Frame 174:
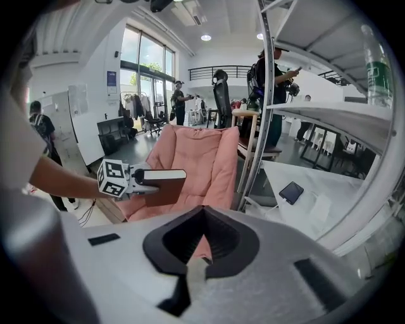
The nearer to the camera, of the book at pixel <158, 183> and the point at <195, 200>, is the book at pixel <158, 183>.
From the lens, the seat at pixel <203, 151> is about 28.4 inches away.
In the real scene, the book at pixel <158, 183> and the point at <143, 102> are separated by 139.7 inches, point to point.
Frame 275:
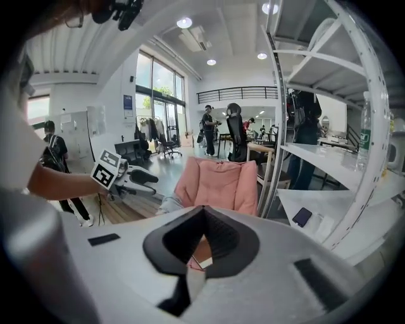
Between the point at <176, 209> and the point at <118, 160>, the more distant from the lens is the point at <176, 209>.
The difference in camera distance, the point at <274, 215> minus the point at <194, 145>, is -172.1 inches.
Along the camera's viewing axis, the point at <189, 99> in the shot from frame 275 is 197.4 inches out.
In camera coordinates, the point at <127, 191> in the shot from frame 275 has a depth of 9.1 inches.
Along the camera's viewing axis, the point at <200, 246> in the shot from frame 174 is 11.0 inches out.
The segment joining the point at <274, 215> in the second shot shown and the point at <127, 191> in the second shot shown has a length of 47.1 inches.
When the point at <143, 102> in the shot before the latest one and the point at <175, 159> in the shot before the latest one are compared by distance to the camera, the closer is the point at <175, 159> in the shot before the latest one.
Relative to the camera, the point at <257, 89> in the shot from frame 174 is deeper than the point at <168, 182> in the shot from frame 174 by 17.2 inches.
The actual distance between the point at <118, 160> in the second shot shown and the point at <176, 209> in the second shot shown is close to 21.2 inches.
